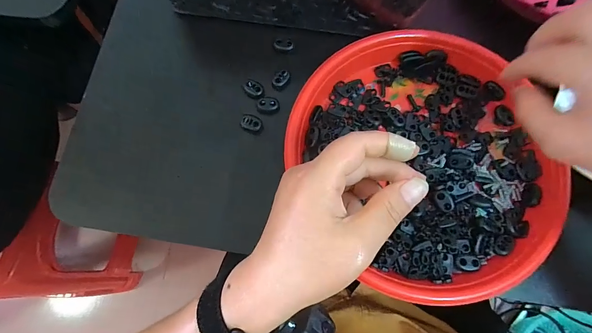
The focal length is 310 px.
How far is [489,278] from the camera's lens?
0.825 feet

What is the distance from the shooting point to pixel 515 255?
0.258 meters

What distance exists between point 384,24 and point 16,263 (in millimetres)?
712

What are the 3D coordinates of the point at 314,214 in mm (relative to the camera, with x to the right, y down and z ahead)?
(11, 29, 184)

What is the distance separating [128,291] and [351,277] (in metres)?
0.955

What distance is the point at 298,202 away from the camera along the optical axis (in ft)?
0.618

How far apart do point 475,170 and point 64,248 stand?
110.0 centimetres

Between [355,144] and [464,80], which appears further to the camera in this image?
[464,80]

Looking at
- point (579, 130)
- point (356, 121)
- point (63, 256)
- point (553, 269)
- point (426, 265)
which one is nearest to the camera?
point (579, 130)

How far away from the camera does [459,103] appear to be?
30.3 cm

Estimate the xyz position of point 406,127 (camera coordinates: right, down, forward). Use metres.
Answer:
(0.106, -0.037, 0.296)

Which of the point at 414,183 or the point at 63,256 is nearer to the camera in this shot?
the point at 414,183

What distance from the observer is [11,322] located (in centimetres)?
97.7

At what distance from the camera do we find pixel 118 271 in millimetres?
816

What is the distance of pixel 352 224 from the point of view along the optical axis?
0.185 metres

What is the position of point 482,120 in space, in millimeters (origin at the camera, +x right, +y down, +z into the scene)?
(182, -45, 302)

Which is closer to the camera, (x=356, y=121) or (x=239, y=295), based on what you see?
(x=239, y=295)

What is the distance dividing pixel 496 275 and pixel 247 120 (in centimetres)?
25.2

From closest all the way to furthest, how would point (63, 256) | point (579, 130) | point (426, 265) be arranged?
point (579, 130)
point (426, 265)
point (63, 256)

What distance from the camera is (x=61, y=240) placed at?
0.917m

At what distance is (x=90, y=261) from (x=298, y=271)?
1.088 metres

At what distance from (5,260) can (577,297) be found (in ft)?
2.688

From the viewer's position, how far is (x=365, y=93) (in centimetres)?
30.7
